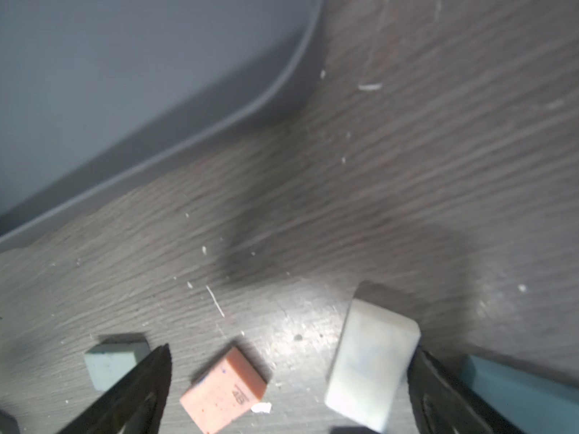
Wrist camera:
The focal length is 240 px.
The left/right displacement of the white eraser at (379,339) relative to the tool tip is 3.1 centimeters right.
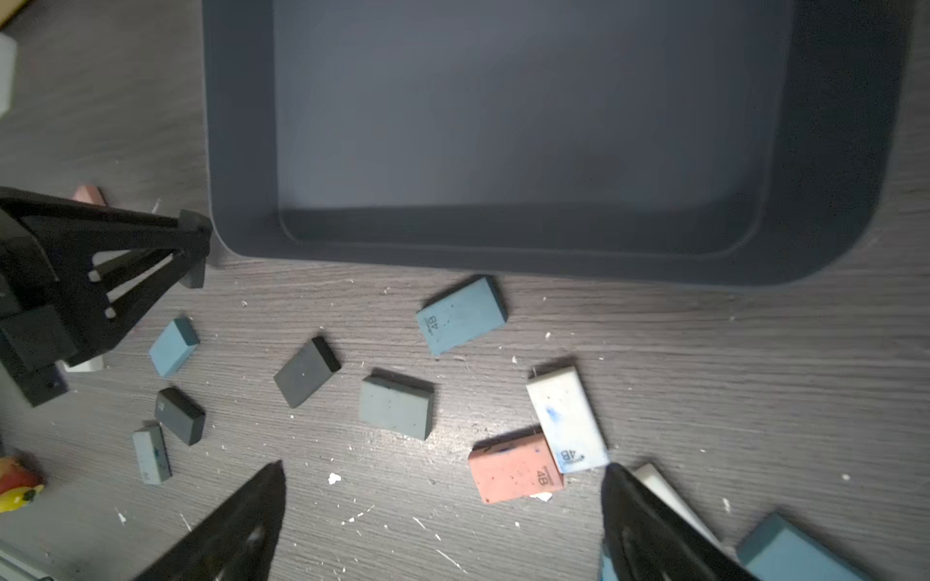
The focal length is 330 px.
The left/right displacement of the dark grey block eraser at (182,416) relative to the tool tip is 21.6 centimeters left.
